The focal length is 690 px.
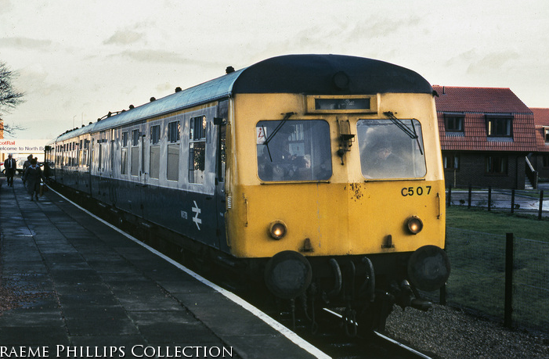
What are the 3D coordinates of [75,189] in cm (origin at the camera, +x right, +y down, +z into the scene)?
(-774, 40, 2680)

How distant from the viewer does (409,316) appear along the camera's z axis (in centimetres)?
1063

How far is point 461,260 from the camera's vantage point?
469 inches

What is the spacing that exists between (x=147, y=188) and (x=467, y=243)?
5.87 metres

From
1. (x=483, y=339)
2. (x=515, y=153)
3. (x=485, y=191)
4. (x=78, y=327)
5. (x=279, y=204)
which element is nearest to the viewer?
(x=78, y=327)

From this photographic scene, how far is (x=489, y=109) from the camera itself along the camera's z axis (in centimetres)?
4719

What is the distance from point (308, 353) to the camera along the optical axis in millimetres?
5822

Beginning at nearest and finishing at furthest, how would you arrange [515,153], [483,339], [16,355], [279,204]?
[16,355], [279,204], [483,339], [515,153]

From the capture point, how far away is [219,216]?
8315 millimetres

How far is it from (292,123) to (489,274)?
5.23 metres

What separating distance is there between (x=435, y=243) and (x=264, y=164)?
89.1 inches

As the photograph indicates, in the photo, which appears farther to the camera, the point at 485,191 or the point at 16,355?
the point at 485,191

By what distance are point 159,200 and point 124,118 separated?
14.7 feet

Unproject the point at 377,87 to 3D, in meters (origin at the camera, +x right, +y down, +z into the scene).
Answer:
(1.21, -1.09, 8.19)

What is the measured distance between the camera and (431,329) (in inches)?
387

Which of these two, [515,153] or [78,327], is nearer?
[78,327]

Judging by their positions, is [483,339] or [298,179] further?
[483,339]

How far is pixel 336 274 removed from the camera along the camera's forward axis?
7653 mm

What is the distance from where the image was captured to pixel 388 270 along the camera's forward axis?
8049 millimetres

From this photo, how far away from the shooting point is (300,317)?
893 centimetres

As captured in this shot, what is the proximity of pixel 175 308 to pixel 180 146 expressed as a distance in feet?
11.6

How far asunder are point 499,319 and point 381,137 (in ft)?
12.7

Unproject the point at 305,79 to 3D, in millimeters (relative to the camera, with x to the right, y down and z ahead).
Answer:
(355, -1167, 8074)
